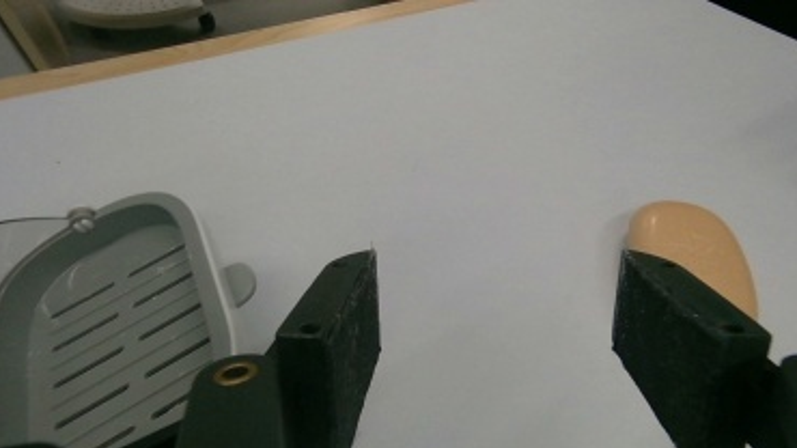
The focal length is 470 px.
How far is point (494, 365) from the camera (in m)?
0.21
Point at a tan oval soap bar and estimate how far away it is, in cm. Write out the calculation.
Location: (677, 231)
Endpoints: (638, 212), (750, 275)
Size in the image = sqrt((750 - 638)^2 + (275 - 212)^2) = 129 px
Actual size ≈ 6.0 cm
Depth = focal length * actual size / size in the image = 470 * 6.0 / 129 = 21.9 cm
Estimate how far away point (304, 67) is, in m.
0.37
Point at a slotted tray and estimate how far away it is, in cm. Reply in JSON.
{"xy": [113, 304], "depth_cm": 17.9}
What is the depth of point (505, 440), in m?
0.19
